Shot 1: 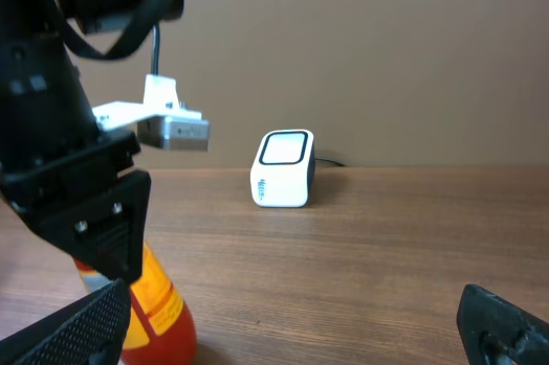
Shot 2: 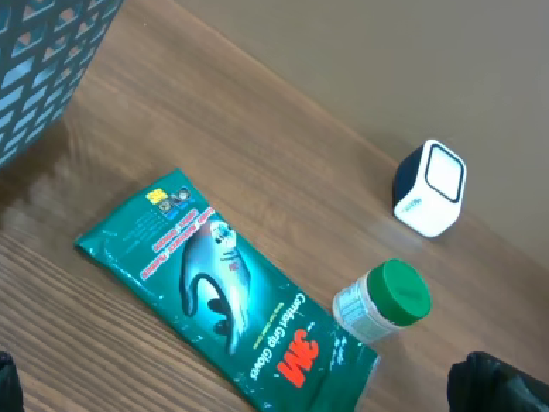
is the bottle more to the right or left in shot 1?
Left
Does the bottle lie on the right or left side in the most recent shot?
Right
